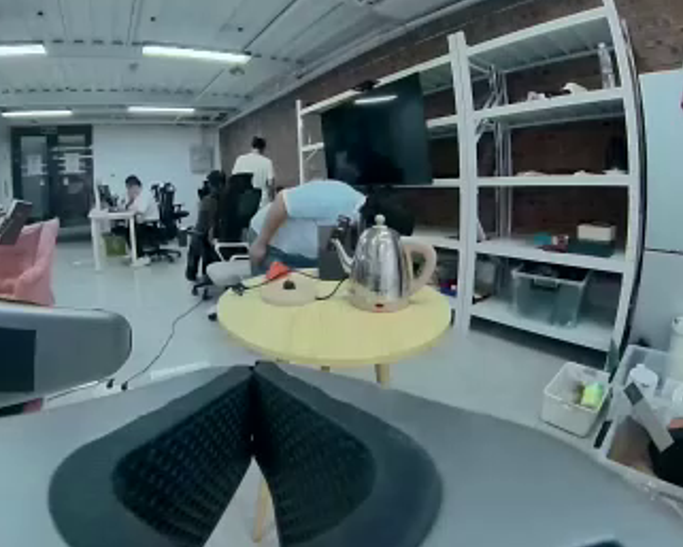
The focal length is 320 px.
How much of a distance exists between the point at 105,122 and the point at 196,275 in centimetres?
382.3

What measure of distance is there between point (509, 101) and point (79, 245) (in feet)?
21.637

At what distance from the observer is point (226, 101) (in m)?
4.893

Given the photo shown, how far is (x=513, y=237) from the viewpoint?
2.336 meters

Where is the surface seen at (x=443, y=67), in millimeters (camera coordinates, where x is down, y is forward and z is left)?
(-1404, 2004, -797)

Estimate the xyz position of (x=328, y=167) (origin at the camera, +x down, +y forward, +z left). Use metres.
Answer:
(-0.983, 2.892, 0.095)

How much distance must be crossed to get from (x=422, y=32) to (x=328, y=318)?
10.258 ft

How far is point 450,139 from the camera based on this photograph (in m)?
2.717

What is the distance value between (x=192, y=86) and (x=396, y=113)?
4.322 meters

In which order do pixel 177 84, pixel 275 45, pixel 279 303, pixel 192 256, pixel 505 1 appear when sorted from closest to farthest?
pixel 279 303
pixel 505 1
pixel 192 256
pixel 275 45
pixel 177 84

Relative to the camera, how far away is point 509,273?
8.318ft

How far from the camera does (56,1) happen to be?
1.416 metres

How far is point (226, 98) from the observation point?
4883 millimetres

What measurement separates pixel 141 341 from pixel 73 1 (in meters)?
3.064

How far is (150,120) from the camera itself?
14.842ft

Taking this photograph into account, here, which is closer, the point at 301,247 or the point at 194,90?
the point at 301,247

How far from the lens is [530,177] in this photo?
1.758 meters

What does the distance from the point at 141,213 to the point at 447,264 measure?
3642 millimetres

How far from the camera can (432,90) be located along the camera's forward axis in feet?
8.707

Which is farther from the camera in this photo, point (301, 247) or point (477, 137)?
point (477, 137)

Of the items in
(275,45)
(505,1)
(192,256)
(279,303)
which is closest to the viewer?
(279,303)

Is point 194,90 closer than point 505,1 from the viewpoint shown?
No

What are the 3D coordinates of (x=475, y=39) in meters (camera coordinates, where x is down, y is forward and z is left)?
(-1.877, 2.273, -1.250)
